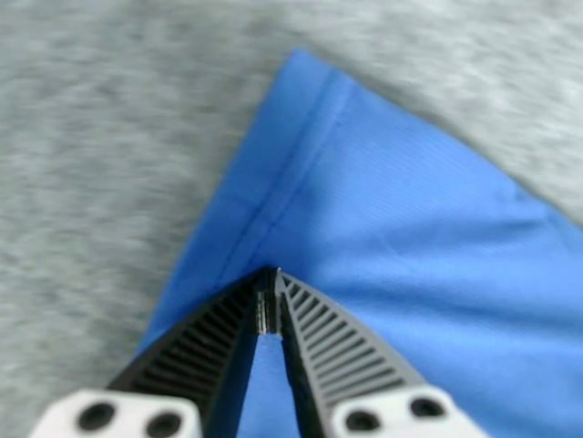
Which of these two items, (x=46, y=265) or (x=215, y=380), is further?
(x=46, y=265)

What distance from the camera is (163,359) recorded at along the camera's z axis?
8.9 cm

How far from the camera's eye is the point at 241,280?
0.393ft

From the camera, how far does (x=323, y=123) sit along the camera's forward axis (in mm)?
120

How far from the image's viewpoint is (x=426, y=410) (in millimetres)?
77

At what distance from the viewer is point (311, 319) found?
10.3 centimetres

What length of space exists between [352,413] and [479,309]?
0.077 meters

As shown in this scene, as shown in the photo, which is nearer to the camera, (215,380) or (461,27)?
(215,380)

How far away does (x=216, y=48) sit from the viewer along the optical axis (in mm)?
114

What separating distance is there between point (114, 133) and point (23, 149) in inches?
1.05

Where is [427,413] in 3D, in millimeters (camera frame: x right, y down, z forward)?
(26, 37, 77)

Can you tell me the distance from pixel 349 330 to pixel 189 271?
0.189ft

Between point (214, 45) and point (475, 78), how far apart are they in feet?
0.242

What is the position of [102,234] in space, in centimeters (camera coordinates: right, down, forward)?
(-5.5, 0.6, 12.6)

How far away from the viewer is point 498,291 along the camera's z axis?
13.1 cm

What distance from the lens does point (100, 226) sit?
4.96 inches
